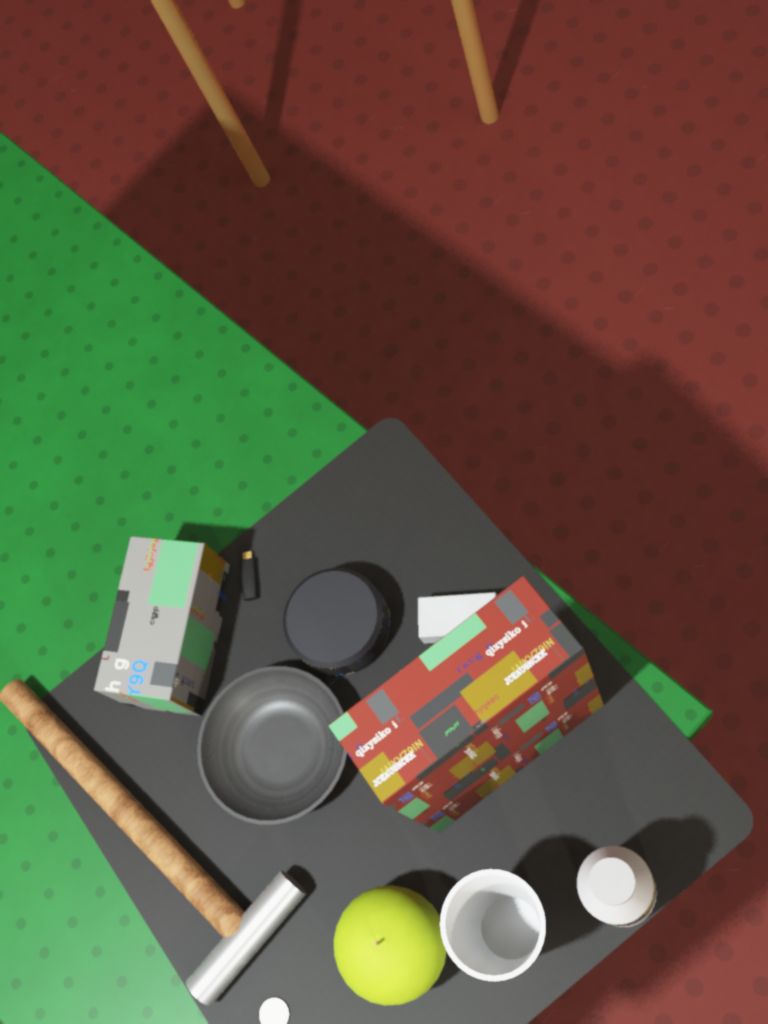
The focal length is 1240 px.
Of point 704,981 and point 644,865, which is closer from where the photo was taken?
point 644,865

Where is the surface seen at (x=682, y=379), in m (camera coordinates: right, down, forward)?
(0.416, -0.185, 1.726)

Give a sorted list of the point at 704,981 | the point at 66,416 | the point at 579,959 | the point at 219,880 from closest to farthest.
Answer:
the point at 579,959
the point at 219,880
the point at 66,416
the point at 704,981

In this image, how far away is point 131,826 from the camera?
3.277ft

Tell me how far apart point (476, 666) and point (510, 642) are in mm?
27

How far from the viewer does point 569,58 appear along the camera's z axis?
1953mm

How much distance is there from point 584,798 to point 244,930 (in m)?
0.280

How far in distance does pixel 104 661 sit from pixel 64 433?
0.270 m

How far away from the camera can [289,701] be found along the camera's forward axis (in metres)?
1.024

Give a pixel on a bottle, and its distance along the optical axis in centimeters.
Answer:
(616, 886), 81.7 centimeters

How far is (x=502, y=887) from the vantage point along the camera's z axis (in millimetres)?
898

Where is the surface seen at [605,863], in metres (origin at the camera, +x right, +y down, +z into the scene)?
(0.147, 0.234, 0.823)

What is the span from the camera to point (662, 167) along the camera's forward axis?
6.061 feet

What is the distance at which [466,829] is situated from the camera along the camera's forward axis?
0.962 metres

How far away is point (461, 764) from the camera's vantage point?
0.837 meters

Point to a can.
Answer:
[336, 621]

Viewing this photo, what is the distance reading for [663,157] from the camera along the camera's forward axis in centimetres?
185.3

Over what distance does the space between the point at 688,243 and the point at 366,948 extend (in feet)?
4.071

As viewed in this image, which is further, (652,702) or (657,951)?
(657,951)
